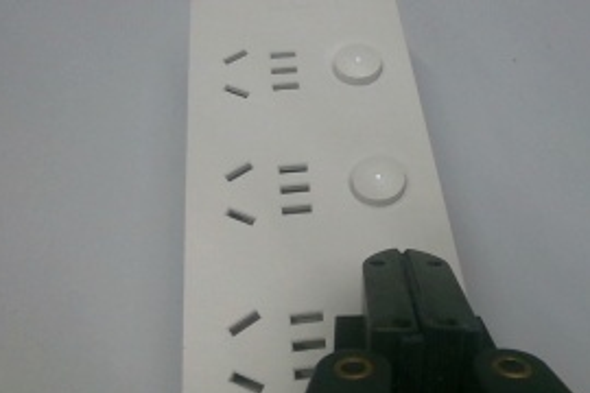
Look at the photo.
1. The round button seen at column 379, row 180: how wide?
1.4 centimetres
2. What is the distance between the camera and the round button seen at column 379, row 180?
12.6 centimetres
